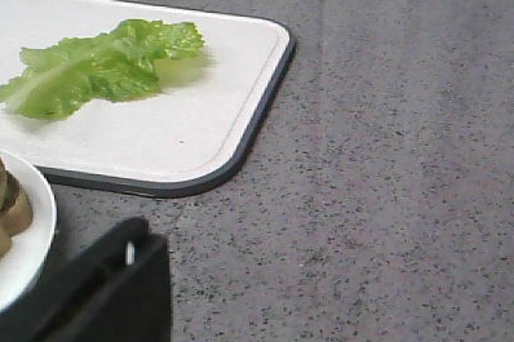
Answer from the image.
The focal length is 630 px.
Input: Side of the white plate at (x=14, y=274) with respect to the end effector: left or right? Tell me briefly.
Output: Left!
Input: Depth estimate for the white plate at (x=14, y=274), please. Give it in cm. Answer in a sentence.
Output: It's about 31.9 cm away.
Input: How far should the fingers shift up or down, in the wrist frame, to be in line with the white plate at (x=14, y=274), in cm? Tell me briefly.
Output: Looks like 13.0 cm down.
